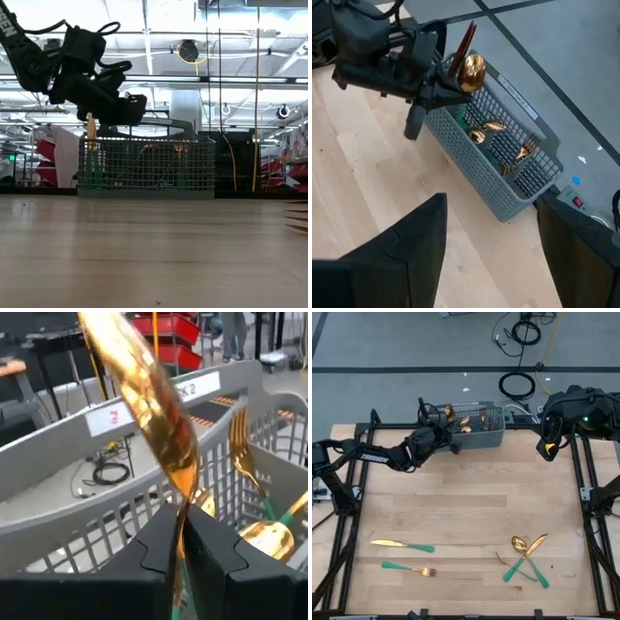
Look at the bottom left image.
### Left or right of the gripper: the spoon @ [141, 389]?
Left for the spoon @ [141, 389].

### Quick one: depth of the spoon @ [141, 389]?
7.7 cm.

